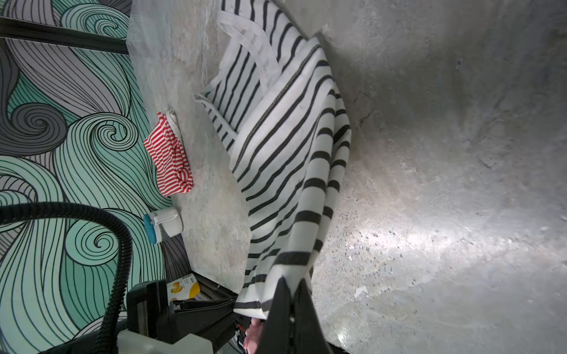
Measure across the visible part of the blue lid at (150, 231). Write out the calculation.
Real size ≈ 8.4 cm
Opposite edges: (145, 214), (154, 244)
Apparent size = √((154 − 145)² + (244 − 214)²) = 31 px
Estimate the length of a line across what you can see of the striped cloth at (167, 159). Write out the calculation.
Real size ≈ 17.2 cm
Opposite edges: (157, 123), (177, 192)
Apparent size = √((177 − 157)² + (192 − 123)²) = 72 px
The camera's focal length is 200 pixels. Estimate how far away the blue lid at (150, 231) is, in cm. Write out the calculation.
Distance = focal length × real size / apparent size = 200 × 8.4 / 31 = 54.2 cm
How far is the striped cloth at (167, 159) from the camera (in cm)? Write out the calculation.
Distance = focal length × real size / apparent size = 200 × 17.2 / 72 = 47.8 cm
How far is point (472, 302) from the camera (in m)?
0.147
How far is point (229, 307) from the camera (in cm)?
21.6
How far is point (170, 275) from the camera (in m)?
0.654
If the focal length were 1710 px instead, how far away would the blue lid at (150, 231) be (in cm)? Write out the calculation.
Distance = focal length × real size / apparent size = 1710 × 8.4 / 31 = 463.4 cm
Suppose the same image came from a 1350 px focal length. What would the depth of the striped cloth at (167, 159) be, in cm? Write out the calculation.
Distance = focal length × real size / apparent size = 1350 × 17.2 / 72 = 322.5 cm
